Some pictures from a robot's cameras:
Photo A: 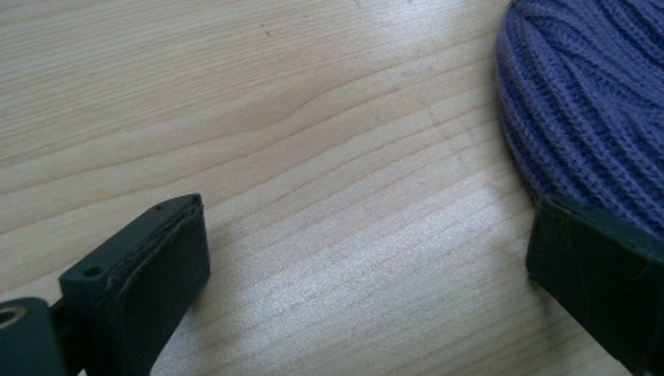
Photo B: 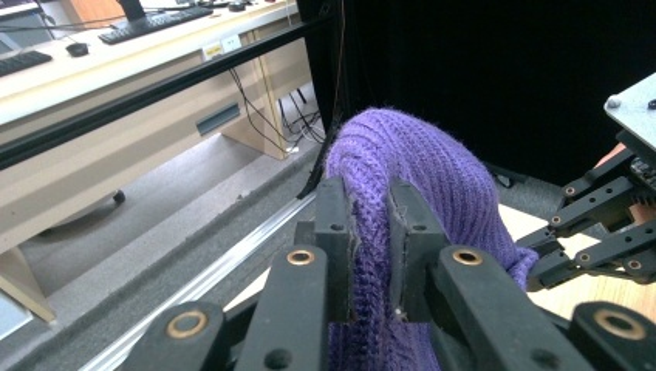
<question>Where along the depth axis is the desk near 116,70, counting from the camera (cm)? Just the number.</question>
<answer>102.6</answer>
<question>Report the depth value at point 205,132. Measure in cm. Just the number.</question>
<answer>137.4</answer>
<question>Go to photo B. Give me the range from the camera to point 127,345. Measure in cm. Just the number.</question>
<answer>106.0</answer>
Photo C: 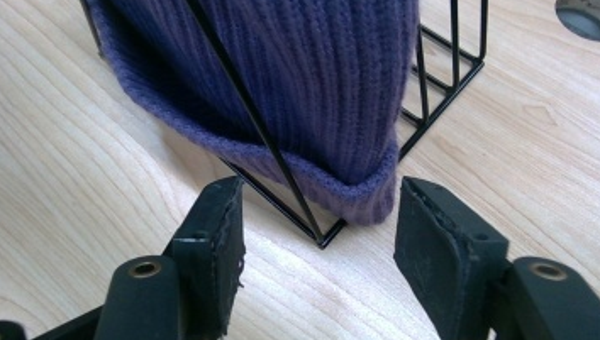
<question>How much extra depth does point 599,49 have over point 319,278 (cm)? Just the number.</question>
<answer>6.4</answer>
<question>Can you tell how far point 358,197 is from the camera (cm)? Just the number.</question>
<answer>14.3</answer>
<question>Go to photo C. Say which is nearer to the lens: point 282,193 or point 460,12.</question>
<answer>point 282,193</answer>
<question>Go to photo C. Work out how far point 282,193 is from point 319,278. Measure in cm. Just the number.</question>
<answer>4.9</answer>
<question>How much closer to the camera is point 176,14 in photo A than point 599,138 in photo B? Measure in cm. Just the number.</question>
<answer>96.6</answer>
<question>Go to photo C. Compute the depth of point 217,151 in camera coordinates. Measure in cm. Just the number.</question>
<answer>16.4</answer>
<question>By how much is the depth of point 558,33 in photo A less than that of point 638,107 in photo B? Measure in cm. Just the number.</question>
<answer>6.2</answer>
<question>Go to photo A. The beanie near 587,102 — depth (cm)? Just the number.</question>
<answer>9.6</answer>
